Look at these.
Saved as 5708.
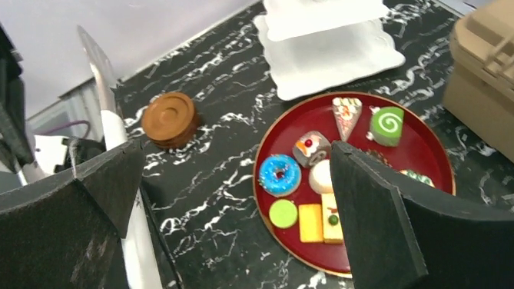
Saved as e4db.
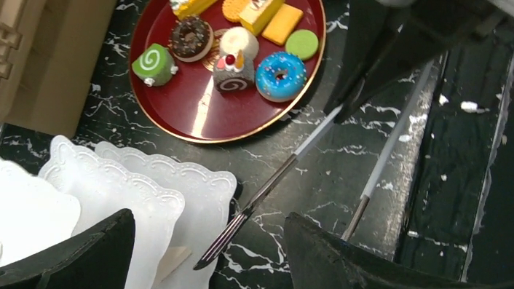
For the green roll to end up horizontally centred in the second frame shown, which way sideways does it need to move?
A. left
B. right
B. right
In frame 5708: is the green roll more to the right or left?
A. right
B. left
A. right
